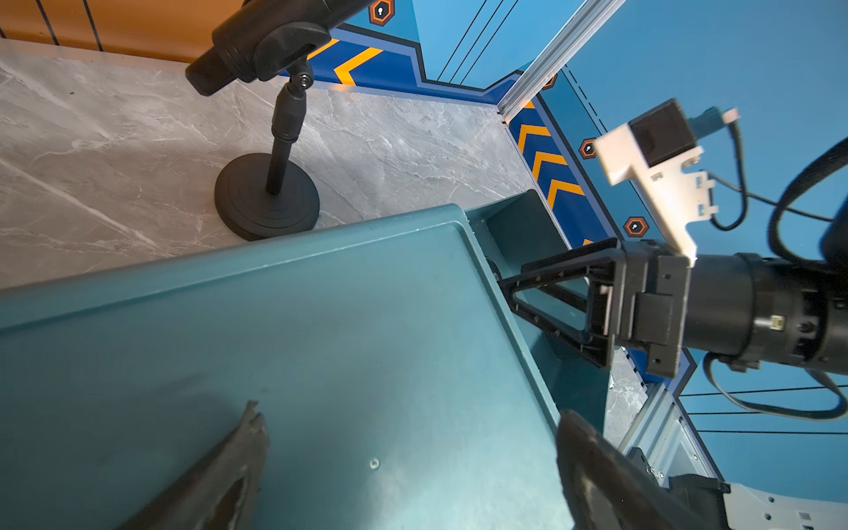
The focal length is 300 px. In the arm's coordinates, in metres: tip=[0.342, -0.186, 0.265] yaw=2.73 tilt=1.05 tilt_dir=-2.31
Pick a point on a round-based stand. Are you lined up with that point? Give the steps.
Round-based stand: pixel (260, 216)
Spot straight below the gripper: (380, 429)
Error right in the image: about -0.071 m
Error up in the image: about 0.199 m
Image right, in the arm's axes = (cos(yaw), sin(yaw)) = (cos(2.73), sin(2.73)) = (-0.916, 0.400)
Image up, in the arm's axes = (-sin(yaw), cos(yaw)) = (-0.400, -0.916)
Move = error right * image right + error up * image up = -0.071 * (-0.916, 0.400) + 0.199 * (-0.400, -0.916) = (-0.015, -0.211) m
Target = tip + move = (0.342, -0.186) + (-0.015, -0.211) = (0.327, -0.397) m
Length of the move = sqrt((-0.015)^2 + (-0.211)^2) = 0.212 m
Lined up (within 0.02 m)? 0.212 >= 0.02, so no
